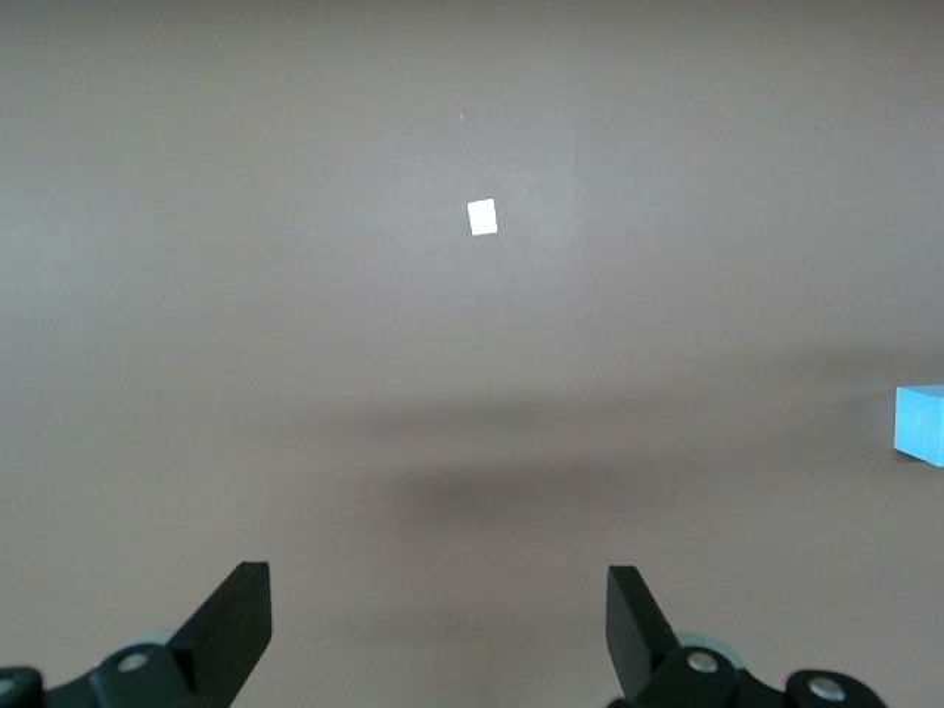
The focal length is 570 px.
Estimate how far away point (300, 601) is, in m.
0.598
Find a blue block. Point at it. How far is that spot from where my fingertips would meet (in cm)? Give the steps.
Where the fingertips would meet: at (440, 576), depth ≈ 16.4 cm
Blue block: at (919, 404), depth ≈ 51.9 cm
Ahead = object depth − fingertip depth = 51.9 − 16.4 = 35.5 cm
Right of the fingertips ≈ 41.7 cm
Down from the fingertips ≈ -2.1 cm
Total distance = √(ahead² + right² + down²) = √(35.5² + 41.7² + (-2.1)²) = 54.8 cm
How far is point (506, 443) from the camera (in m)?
0.562
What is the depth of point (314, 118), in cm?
52.3
